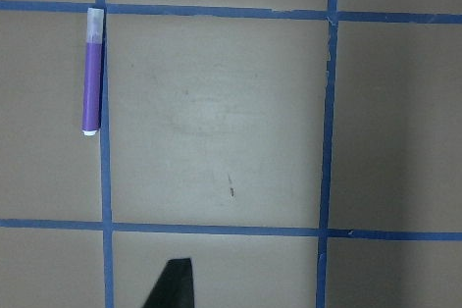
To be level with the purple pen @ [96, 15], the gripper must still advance 0.320 metres.
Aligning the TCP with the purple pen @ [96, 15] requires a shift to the left.
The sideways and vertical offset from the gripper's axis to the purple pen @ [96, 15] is 0.218 metres to the left and 0.112 metres up.
